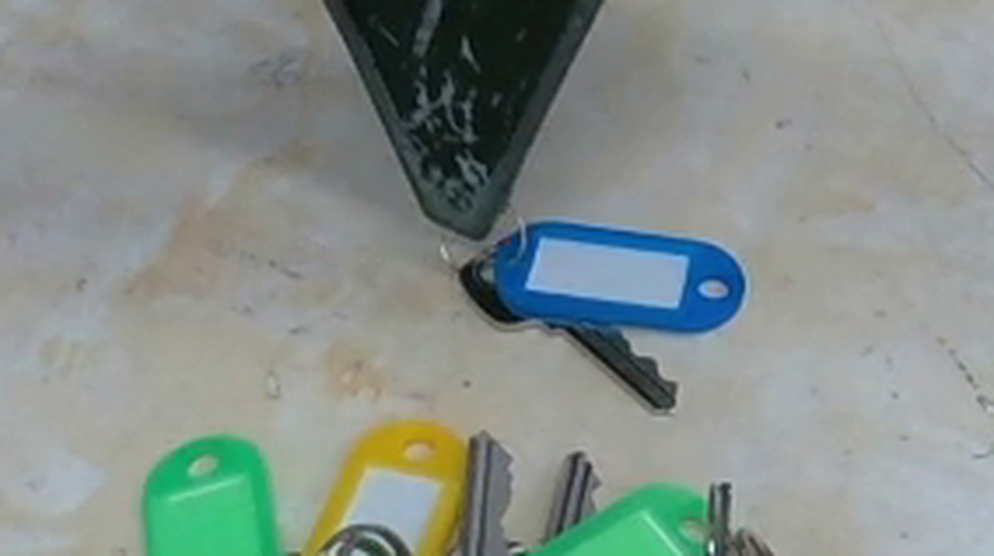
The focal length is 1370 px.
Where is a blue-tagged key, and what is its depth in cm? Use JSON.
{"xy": [558, 274], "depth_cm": 26.5}
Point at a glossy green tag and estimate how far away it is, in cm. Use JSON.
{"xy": [208, 494], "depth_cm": 23.9}
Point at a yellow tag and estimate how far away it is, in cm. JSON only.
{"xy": [404, 484], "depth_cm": 24.1}
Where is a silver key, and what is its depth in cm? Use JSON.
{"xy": [575, 491], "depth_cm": 24.0}
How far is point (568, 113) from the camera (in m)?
0.294
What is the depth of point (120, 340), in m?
0.262
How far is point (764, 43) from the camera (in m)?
0.305
